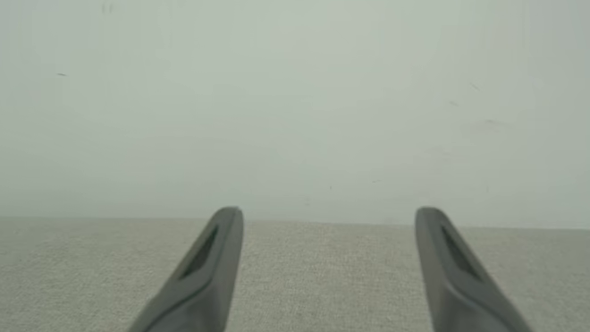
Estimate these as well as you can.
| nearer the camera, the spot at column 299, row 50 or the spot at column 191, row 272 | The spot at column 191, row 272 |
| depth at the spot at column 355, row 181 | 67.2 centimetres |
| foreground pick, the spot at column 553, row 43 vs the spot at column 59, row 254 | The spot at column 59, row 254 |
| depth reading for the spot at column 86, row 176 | 77.2 centimetres |
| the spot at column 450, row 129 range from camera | 61.6 centimetres |
